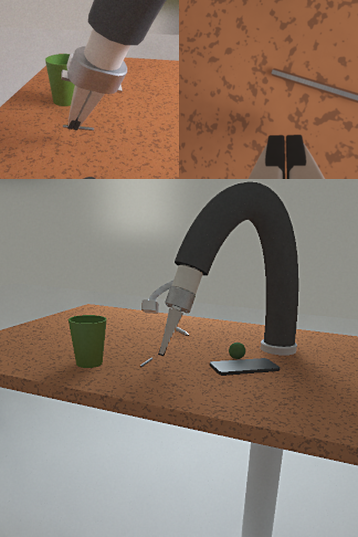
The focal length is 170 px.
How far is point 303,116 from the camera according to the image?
0.362 feet

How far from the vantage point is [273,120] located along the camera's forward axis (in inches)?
4.66

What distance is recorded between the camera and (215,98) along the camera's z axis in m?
0.137

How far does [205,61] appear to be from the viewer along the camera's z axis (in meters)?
0.142

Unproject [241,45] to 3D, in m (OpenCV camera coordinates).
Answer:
(-0.020, -0.033, 0.129)

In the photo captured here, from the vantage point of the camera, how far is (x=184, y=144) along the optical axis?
0.485 feet

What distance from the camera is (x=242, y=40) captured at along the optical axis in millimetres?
129

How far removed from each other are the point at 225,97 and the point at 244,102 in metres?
0.017

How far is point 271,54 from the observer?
0.393 ft

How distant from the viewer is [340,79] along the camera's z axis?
102 millimetres

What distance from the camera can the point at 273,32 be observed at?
119 millimetres

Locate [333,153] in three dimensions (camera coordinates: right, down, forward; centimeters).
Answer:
(4.1, 4.0, 10.2)

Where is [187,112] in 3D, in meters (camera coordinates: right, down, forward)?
(-0.067, 0.019, 0.148)
